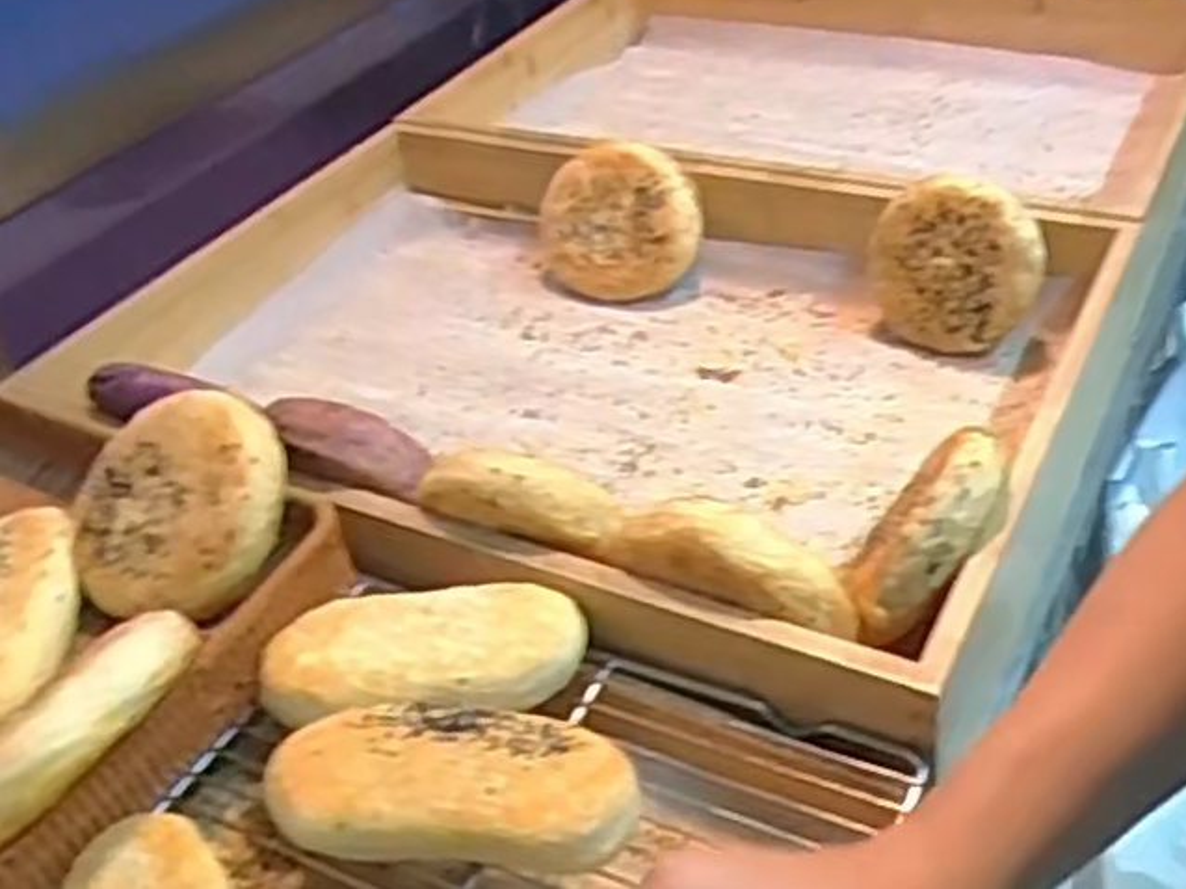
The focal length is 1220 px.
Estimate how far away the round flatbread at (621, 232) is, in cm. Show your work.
Edges: (538, 222), (704, 222)
True size ≈ 12.3 cm
Apparent size = 704 - 538 = 166 px
Depth = focal length * true size / apparent size = 1220 * 12.3 / 166 = 90.4 cm
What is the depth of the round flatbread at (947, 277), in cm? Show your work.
Edges: (957, 177), (958, 356)
True size ≈ 11.3 cm
Apparent size = sqrt((958 - 957)^2 + (356 - 177)^2) = 179 px
Depth = focal length * true size / apparent size = 1220 * 11.3 / 179 = 77.0 cm
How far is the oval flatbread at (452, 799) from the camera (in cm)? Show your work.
Edges: (263, 773), (641, 801)
True size ≈ 15.4 cm
Apparent size = sqrt((641 - 263)^2 + (801 - 773)^2) = 379 px
Depth = focal length * true size / apparent size = 1220 * 15.4 / 379 = 49.6 cm
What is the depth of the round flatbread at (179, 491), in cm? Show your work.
Edges: (196, 389), (196, 621)
True size ≈ 11.6 cm
Apparent size = 621 - 389 = 232 px
Depth = focal length * true size / apparent size = 1220 * 11.6 / 232 = 61.0 cm
